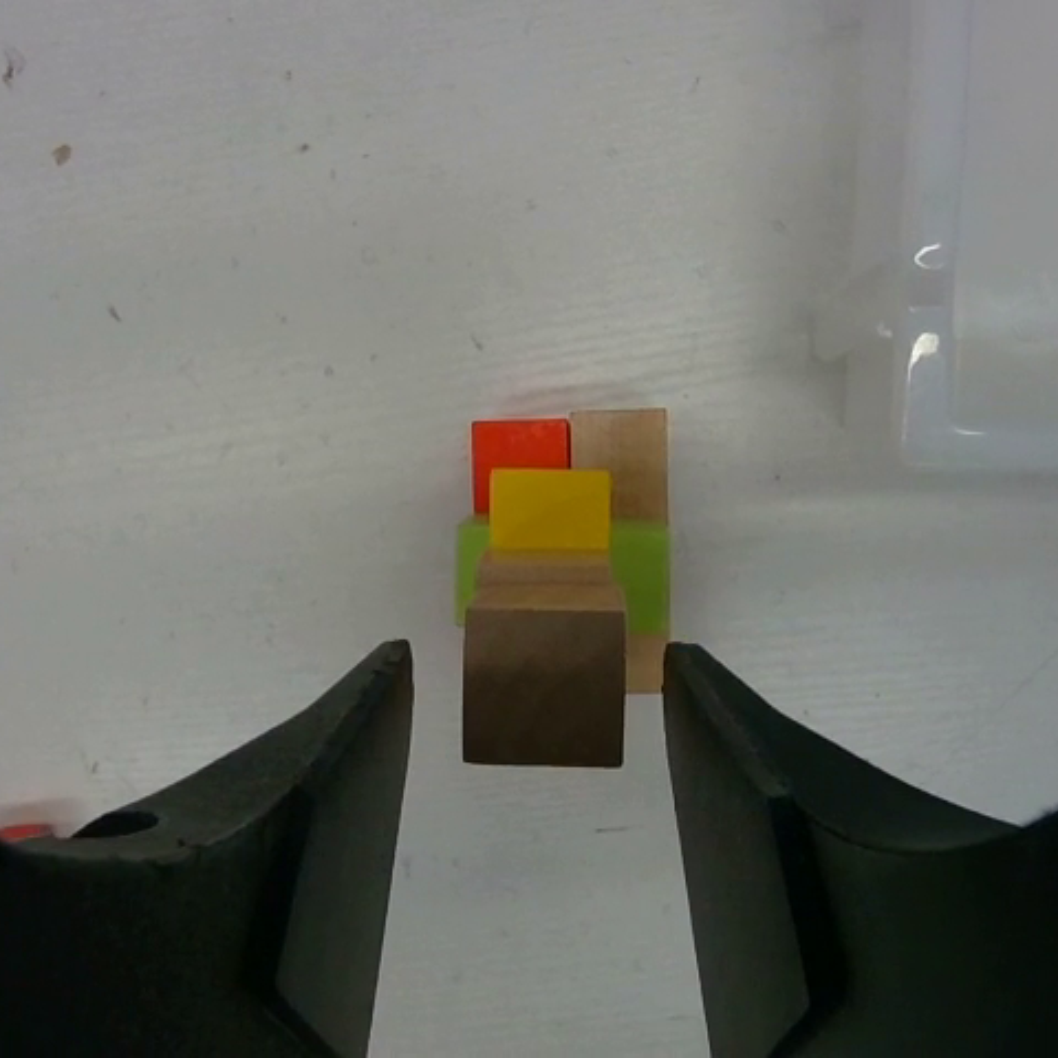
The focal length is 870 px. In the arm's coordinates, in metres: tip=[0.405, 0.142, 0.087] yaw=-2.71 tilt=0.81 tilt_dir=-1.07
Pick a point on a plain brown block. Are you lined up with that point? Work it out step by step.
Plain brown block: at (545, 644)
Where the gripper would land, going straight down: (543, 646)
Error right in the image ≈ 0.002 m
Error up in the image ≈ 0.004 m
Image right, in the arm's axes = (cos(yaw), sin(yaw)) = (cos(-2.71), sin(-2.71)) = (-0.908, -0.418)
Image up, in the arm's axes = (-sin(yaw), cos(yaw)) = (0.418, -0.908)
Move = error right × image right + error up × image up = 0.002 × (-0.908, -0.418) + 0.004 × (0.418, -0.908) = (0.000, -0.004) m
Target = tip + move = (0.405, 0.142) + (0.000, -0.004) = (0.405, 0.138) m
Distance to move = √(0.000² + (-0.004)²) = 0.004 m
Lined up (within 0.02 m)? 0.004 < 0.02, so yes
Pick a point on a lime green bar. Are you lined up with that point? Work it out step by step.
Lime green bar: at (638, 541)
Where the gripper would land, going straight down: (543, 646)
Error right in the image ≈ 0.018 m
Error up in the image ≈ 0.015 m
Image right, in the arm's axes = (cos(yaw), sin(yaw)) = (cos(-2.71), sin(-2.71)) = (-0.908, -0.418)
Image up, in the arm's axes = (-sin(yaw), cos(yaw)) = (0.418, -0.908)
Move = error right × image right + error up × image up = 0.018 × (-0.908, -0.418) + 0.015 × (0.418, -0.908) = (-0.010, -0.021) m
Target = tip + move = (0.405, 0.142) + (-0.010, -0.021) = (0.395, 0.121) m
Distance to move = √((-0.010)² + (-0.021)²) = 0.023 m
Lined up (within 0.02 m)? 0.023 ≥ 0.02, so no
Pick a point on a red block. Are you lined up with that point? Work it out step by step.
Red block: at (501, 441)
Where the gripper would land, going straight down: (543, 646)
Error right in the image ≈ -0.017 m
Error up in the image ≈ 0.039 m
Image right, in the arm's axes = (cos(yaw), sin(yaw)) = (cos(-2.71), sin(-2.71)) = (-0.908, -0.418)
Image up, in the arm's axes = (-sin(yaw), cos(yaw)) = (0.418, -0.908)
Move = error right × image right + error up × image up = -0.017 × (-0.908, -0.418) + 0.039 × (0.418, -0.908) = (0.032, -0.028) m
Target = tip + move = (0.405, 0.142) + (0.032, -0.028) = (0.437, 0.114) m
Distance to move = √(0.032² + (-0.028)²) = 0.043 m
Lined up (within 0.02 m)? 0.043 ≥ 0.02, so no
